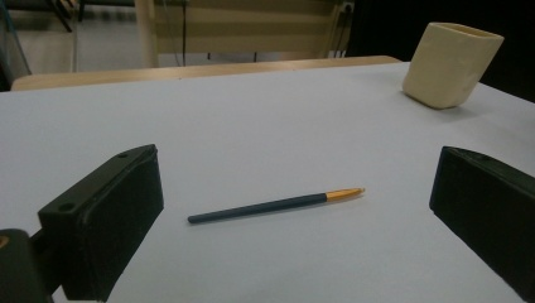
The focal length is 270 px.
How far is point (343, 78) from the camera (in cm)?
48.1
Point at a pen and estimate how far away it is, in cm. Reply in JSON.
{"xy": [275, 205], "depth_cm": 21.3}
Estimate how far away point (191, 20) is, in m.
1.448
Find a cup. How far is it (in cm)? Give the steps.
Pixel: (452, 63)
Edges: (429, 105), (468, 26)
Size in pixels = √((468 − 429)² + (105 − 26)²) = 88 px
Real size ≈ 13.6 cm
Distance from the camera = focal length × real size ÷ size in pixels = 270 × 13.6 ÷ 88 = 41.7 cm
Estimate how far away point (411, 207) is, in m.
0.241
